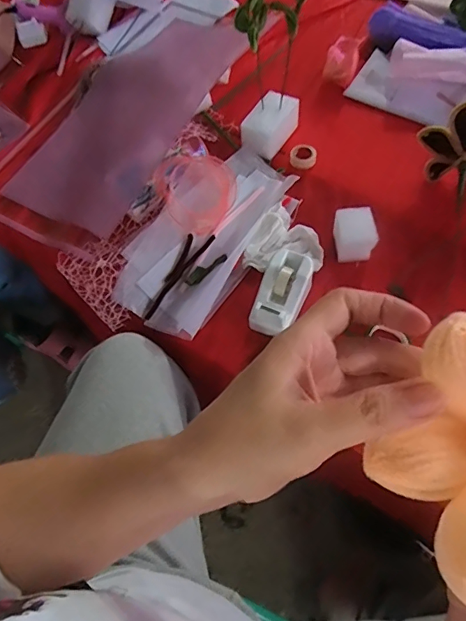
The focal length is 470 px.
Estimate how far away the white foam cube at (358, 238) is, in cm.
60.7
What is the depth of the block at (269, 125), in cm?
68.8
